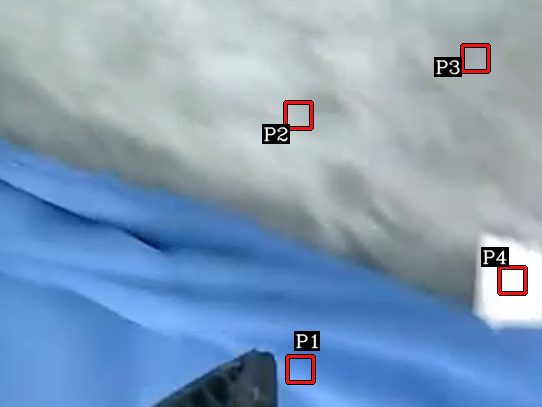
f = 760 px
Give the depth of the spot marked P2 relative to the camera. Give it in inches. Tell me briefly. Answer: Maybe 6.1 inches.
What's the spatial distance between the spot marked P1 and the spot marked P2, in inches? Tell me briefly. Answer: Just about 2.3 inches.
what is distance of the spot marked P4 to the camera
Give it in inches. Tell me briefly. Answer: Around 6.5 inches.
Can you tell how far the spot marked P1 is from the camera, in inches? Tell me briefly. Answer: Roughly 6.7 inches from the viewpoint.
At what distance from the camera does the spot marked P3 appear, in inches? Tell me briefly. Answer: About 5.9 inches from the camera.
